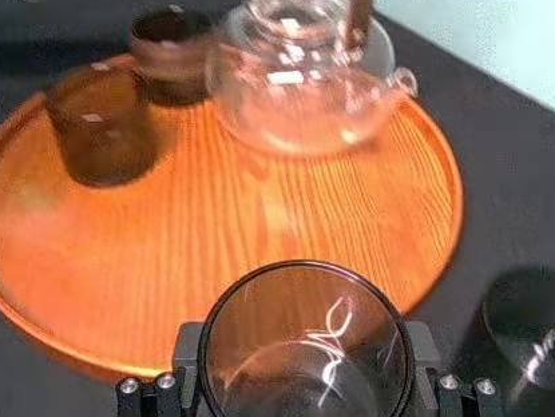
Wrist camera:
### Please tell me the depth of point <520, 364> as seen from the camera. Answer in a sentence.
It's roughly 0.278 metres from the lens.

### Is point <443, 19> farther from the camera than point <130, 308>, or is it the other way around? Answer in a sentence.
It would be point <443, 19>.

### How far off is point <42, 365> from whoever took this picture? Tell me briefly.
0.272 metres, roughly.

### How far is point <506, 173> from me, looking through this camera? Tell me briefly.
Depth: 0.387 metres.

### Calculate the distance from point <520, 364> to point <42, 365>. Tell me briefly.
Around 0.247 metres.

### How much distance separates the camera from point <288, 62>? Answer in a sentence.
It's about 0.350 metres away.

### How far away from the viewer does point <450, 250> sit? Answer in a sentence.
The depth is 0.313 metres.

